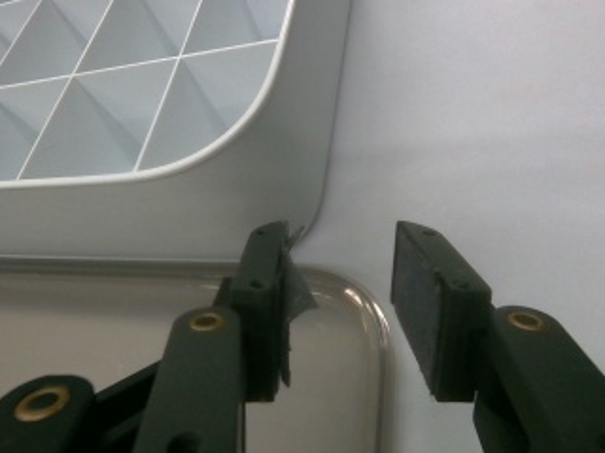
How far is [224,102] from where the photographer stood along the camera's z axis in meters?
0.195

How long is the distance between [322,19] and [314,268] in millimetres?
105

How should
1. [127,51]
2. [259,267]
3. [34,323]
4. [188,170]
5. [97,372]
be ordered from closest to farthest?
[259,267], [188,170], [97,372], [34,323], [127,51]

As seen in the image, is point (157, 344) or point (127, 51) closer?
point (157, 344)

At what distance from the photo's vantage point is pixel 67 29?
10.35 inches

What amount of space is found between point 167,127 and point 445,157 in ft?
0.390

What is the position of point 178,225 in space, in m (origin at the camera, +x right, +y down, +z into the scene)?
(-0.045, 0.000, 0.150)

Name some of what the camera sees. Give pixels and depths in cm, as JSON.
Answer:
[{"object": "lid", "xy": [93, 331], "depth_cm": 18.6}, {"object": "white divided tray", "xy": [216, 178], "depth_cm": 12.4}]

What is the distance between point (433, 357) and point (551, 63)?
17.3 cm

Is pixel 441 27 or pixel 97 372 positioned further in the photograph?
pixel 441 27

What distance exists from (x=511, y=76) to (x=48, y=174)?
216 millimetres

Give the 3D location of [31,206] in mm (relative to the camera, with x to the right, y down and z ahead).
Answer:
(-99, -7, 149)

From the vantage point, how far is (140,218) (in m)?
0.147

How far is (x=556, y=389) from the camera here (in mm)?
54

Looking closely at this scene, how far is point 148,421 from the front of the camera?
0.050 m

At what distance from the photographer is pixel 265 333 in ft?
0.243

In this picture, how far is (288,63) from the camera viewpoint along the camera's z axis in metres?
0.128

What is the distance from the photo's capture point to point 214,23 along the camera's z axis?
0.663 feet
